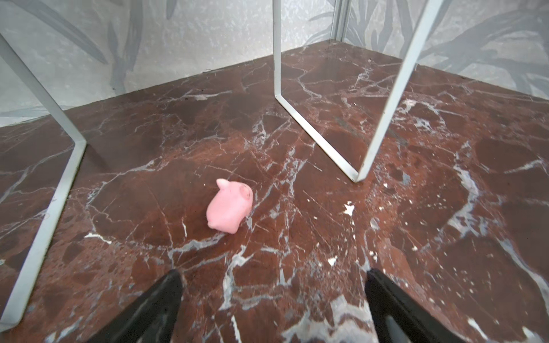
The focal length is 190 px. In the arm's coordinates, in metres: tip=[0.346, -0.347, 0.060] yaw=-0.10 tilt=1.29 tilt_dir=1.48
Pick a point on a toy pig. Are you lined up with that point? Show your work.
Toy pig: pixel (229, 206)
Spot straight below the gripper: (273, 311)
Error right in the image ≈ -0.034 m
Error up in the image ≈ 0.063 m
Image right, in the arm's axes = (cos(yaw), sin(yaw)) = (cos(-0.10), sin(-0.10)) = (0.995, -0.100)
Image up, in the arm's axes = (-sin(yaw), cos(yaw)) = (0.100, 0.995)
Move = error right × image right + error up × image up = -0.034 × (0.995, -0.100) + 0.063 × (0.100, 0.995) = (-0.028, 0.066) m
New position = tip + move = (0.346, -0.347) + (-0.028, 0.066) = (0.318, -0.281) m
Distance to move = √((-0.028)² + 0.066²) = 0.072 m
Lined up (within 0.02 m)? 0.072 ≥ 0.02, so no
